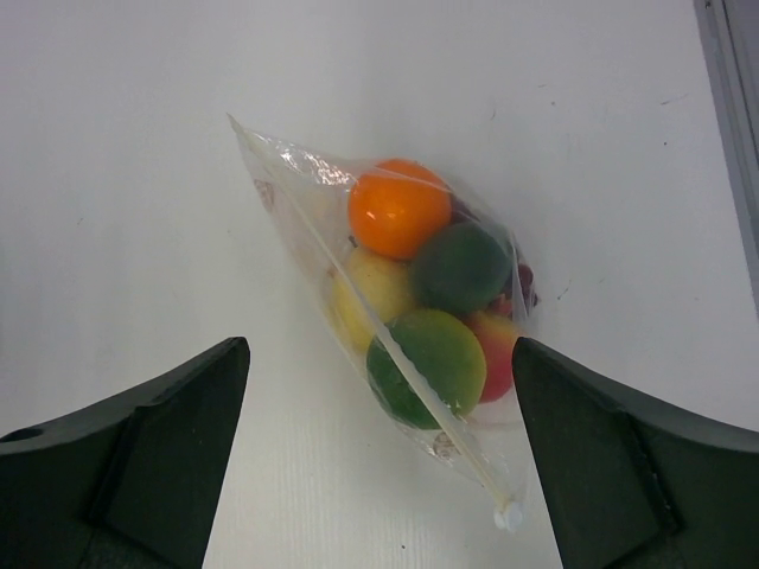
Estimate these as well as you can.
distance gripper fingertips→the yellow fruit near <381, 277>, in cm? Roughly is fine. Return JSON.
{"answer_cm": 18}
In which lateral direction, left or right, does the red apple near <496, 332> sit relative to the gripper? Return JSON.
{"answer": "right"}
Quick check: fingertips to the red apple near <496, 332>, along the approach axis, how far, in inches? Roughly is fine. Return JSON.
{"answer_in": 4}
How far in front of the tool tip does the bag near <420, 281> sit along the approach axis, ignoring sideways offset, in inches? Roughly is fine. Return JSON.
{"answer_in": 5}
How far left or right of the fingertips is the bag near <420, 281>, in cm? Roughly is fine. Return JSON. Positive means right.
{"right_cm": 3}
